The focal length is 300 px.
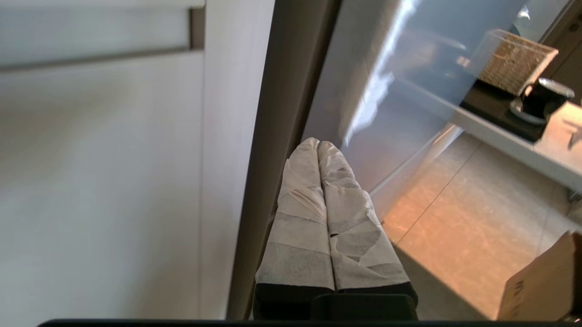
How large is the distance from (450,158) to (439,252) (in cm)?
91.1

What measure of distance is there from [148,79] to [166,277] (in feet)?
0.88

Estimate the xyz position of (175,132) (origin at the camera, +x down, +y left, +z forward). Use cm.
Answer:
(-2.8, 9.5, 24.8)

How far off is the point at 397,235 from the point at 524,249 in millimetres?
753

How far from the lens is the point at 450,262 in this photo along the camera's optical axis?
147.1 centimetres

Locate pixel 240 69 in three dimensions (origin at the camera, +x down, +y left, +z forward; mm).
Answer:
(-83, 42, 257)

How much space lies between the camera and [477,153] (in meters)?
2.29

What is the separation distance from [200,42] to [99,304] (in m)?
0.28

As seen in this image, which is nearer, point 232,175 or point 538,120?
point 232,175

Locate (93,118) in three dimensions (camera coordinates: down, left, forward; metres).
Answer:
(-0.031, 0.127, 0.193)

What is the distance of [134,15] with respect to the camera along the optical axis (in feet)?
0.58

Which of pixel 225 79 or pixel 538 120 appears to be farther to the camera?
pixel 538 120

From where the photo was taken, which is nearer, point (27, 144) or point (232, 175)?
point (27, 144)

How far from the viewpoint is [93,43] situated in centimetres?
17.1

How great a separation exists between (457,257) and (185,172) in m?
1.60

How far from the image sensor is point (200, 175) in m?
0.30

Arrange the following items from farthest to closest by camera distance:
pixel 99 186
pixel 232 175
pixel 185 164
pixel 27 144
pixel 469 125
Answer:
pixel 469 125
pixel 232 175
pixel 185 164
pixel 99 186
pixel 27 144

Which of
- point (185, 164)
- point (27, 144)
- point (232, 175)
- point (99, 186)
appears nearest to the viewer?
point (27, 144)

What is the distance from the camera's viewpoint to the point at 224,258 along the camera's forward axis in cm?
46.8

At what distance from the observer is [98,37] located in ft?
0.56

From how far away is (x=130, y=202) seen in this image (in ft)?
0.84

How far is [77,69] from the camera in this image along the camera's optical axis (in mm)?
170

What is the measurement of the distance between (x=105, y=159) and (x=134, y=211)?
0.227ft
